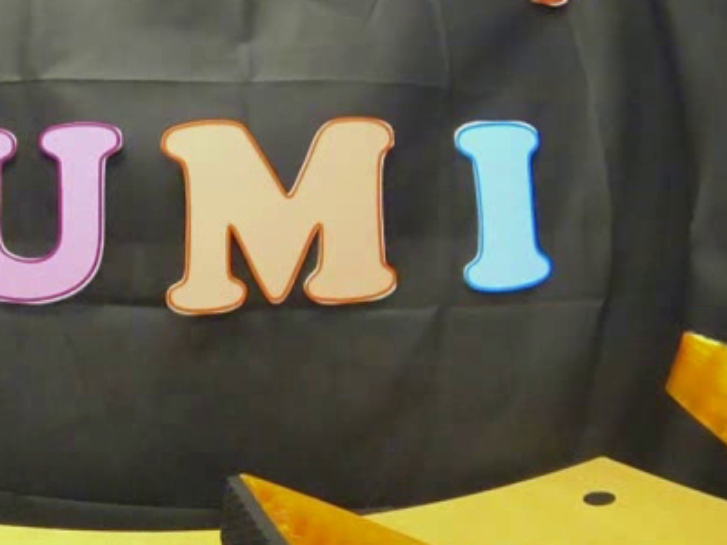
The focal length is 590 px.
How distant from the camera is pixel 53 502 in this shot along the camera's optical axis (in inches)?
27.99

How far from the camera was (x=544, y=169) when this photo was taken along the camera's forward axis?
928 millimetres

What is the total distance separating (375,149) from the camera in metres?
0.839

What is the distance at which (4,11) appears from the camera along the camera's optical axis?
69.4 cm

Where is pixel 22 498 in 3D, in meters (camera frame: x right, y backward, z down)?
(-0.455, -0.693, 0.405)

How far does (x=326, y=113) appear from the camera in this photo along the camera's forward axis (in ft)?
2.678

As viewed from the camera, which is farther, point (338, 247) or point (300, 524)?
point (338, 247)

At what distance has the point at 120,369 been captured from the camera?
73.5 cm

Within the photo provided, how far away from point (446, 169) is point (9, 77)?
68.9cm

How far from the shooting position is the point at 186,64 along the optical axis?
764 millimetres

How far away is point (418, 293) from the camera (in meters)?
0.866

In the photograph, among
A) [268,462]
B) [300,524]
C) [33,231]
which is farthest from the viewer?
[268,462]

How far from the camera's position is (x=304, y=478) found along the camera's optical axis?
827 millimetres

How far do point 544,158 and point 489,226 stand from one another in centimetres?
16.9

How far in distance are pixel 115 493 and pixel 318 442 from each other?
1.012 feet

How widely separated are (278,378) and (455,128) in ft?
1.631

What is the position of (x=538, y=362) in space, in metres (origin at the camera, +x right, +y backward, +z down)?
(0.307, -0.924, 0.165)

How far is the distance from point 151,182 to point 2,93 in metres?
0.287

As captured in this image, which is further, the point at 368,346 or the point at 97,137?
the point at 368,346

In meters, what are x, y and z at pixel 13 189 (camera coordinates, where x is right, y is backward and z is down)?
(-0.484, -0.690, -0.131)

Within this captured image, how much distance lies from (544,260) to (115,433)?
719mm

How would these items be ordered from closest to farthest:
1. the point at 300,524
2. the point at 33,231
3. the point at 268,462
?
the point at 300,524
the point at 33,231
the point at 268,462
